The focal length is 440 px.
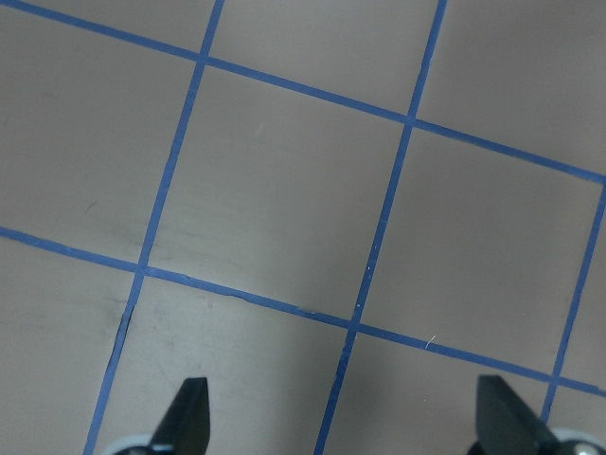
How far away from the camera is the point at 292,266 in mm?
486

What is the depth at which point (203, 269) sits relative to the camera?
480 millimetres

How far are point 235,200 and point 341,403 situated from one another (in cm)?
25.4

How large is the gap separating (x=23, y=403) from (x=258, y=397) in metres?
0.25

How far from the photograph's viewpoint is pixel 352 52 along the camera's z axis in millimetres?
492

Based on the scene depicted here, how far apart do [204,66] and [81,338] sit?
324 millimetres

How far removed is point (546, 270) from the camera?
0.50 m

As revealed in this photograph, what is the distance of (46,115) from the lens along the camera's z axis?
0.47 metres

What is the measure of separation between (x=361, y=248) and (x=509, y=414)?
37.0 cm

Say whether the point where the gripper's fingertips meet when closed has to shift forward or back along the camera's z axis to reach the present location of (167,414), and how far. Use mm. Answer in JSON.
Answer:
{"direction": "back", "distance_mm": 38}

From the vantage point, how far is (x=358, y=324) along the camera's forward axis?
489 mm

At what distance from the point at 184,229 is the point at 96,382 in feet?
0.62

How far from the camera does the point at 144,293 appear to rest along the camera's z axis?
0.48 m

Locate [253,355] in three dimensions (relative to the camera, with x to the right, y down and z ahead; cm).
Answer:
(-5.9, 14.2, 48.2)

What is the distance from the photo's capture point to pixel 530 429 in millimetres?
112

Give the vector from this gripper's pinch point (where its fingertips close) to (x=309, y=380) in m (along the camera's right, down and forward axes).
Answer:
(-0.010, 0.112, 0.325)

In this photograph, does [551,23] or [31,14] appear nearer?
[31,14]

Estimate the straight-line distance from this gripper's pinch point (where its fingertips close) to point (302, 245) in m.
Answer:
0.33

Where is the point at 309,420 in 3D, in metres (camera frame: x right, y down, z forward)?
(0.002, 0.214, 0.485)

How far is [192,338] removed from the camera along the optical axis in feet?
1.57

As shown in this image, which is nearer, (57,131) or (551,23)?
(57,131)

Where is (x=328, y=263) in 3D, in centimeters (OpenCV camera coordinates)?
(2.3, 4.0, 48.8)

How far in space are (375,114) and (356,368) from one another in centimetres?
28.5

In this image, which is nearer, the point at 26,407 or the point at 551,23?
the point at 26,407

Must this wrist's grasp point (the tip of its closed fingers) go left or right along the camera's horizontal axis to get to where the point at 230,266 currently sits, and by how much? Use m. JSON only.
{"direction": "left", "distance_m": 0.096}
